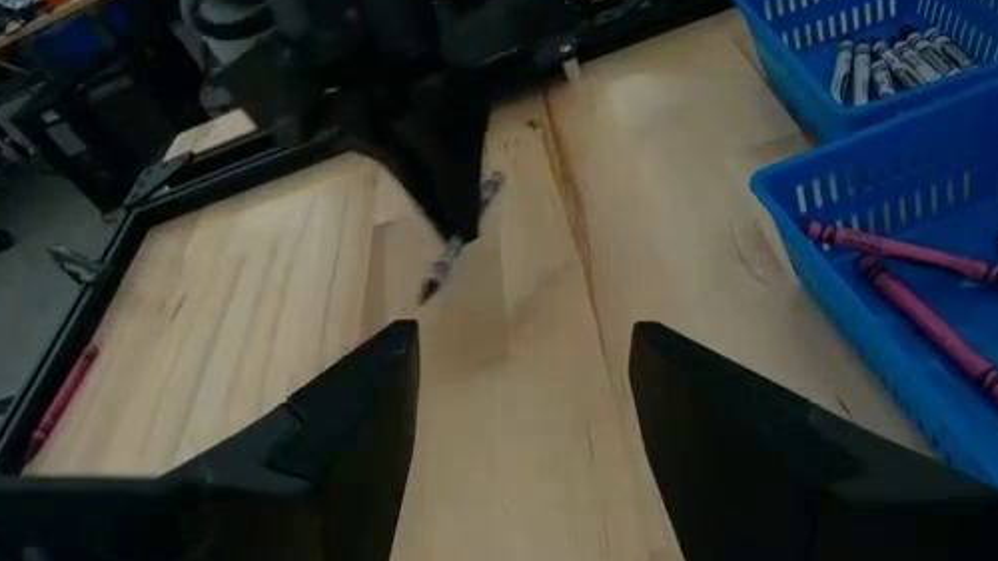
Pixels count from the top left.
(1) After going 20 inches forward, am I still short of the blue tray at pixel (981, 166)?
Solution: no
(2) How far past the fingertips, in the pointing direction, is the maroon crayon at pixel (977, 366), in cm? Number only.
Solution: 10.7
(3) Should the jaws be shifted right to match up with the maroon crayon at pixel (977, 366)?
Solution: yes
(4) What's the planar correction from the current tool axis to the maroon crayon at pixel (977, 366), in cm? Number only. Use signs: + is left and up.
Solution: [-17.2, -6.7]
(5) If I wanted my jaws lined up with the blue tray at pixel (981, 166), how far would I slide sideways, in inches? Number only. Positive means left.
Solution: -8.3
